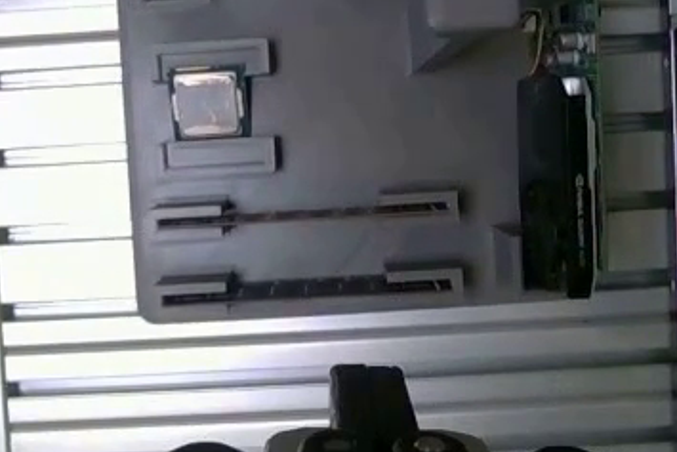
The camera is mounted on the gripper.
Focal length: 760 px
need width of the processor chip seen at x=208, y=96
3.5 cm
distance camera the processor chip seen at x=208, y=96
36.2 cm
